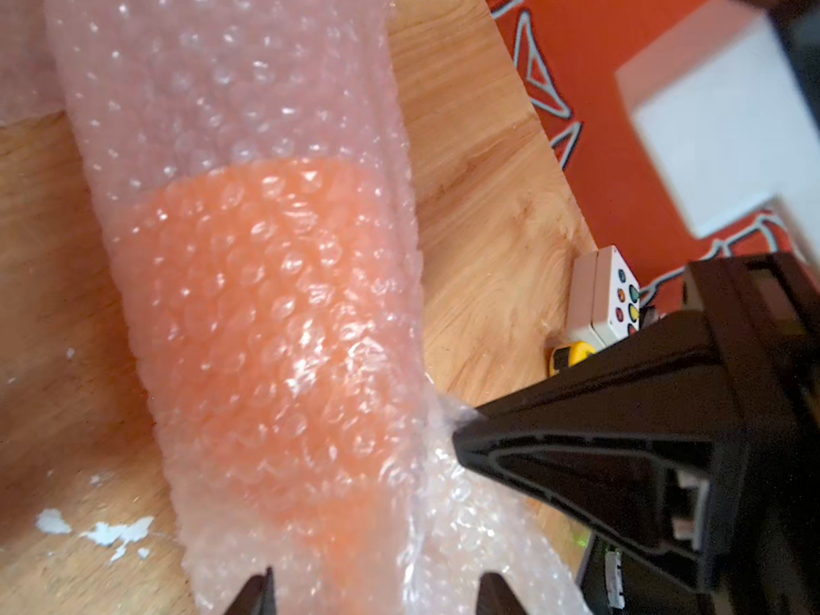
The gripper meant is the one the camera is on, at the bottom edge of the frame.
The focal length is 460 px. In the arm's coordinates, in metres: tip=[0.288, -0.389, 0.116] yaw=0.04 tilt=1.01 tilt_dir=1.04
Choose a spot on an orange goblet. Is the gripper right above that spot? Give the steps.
Orange goblet: pixel (267, 338)
Where the gripper would land: (200, 559)
Gap right in the picture: about -0.013 m (as if seen from straight overhead; perspective puts the point's pixel right of the landing spot)
Gap up in the picture: about 0.060 m
Picture right, in the arm's axes = (cos(yaw), sin(yaw)) = (cos(0.04), sin(0.04)) = (0.999, 0.040)
Picture up, in the arm's axes = (-sin(yaw), cos(yaw)) = (-0.040, 0.999)
Move = gap right * picture right + gap up * picture up = -0.013 * (0.999, 0.040) + 0.060 * (-0.040, 0.999) = (-0.015, 0.059) m
Goal = tip + move = (0.288, -0.389) + (-0.015, 0.059) = (0.273, -0.330) m
Distance to move = sqrt((-0.015)^2 + 0.059^2) = 0.061 m
Lined up (within 0.02 m)? 0.061 >= 0.02, so no
